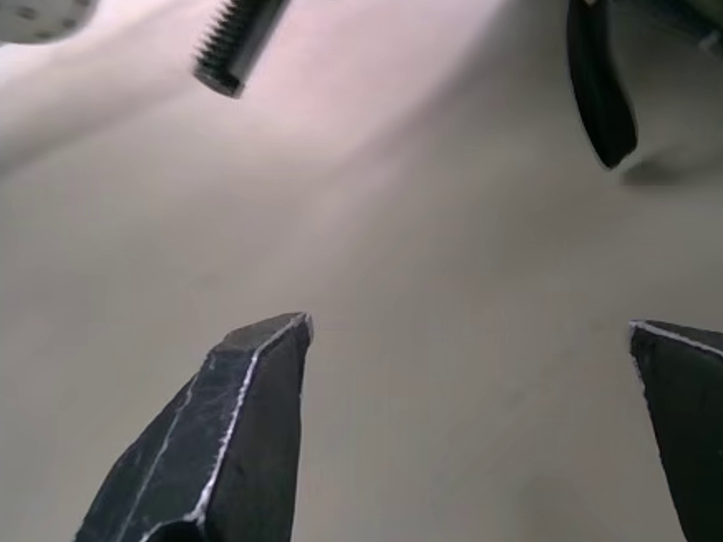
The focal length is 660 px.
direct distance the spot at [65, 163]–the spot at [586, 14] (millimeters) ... 220
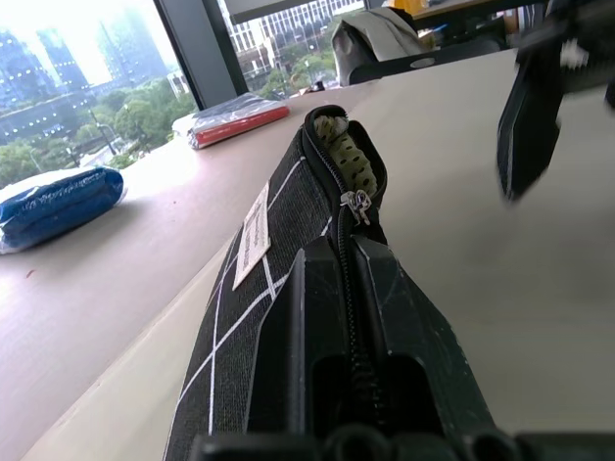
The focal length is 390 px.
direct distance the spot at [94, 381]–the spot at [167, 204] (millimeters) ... 247
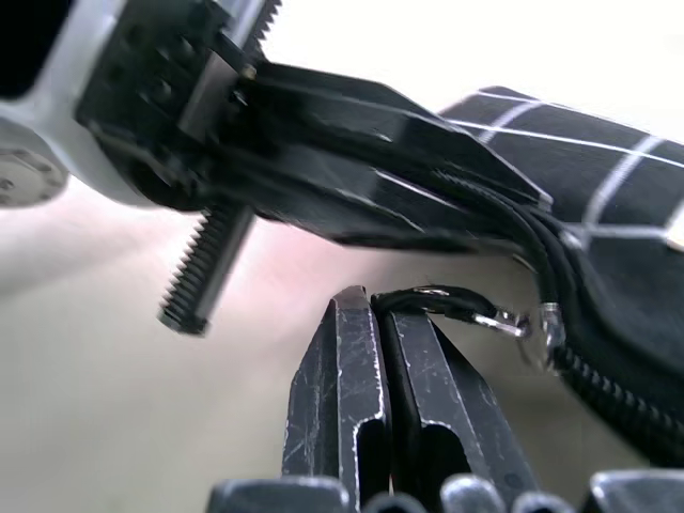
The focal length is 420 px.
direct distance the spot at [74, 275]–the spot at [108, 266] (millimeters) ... 21
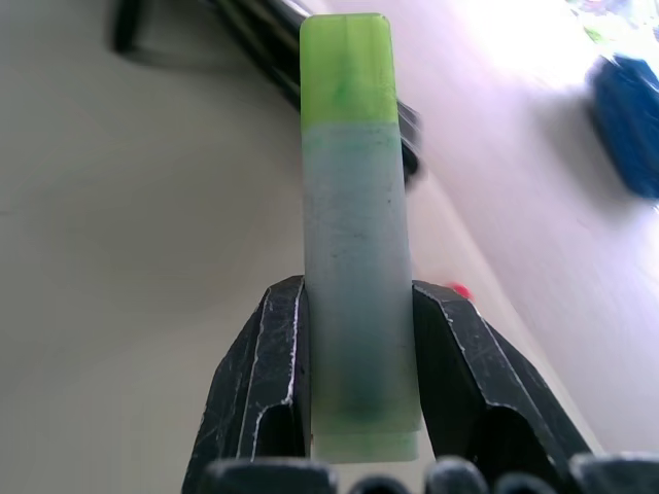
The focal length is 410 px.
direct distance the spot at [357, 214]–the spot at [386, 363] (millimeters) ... 32
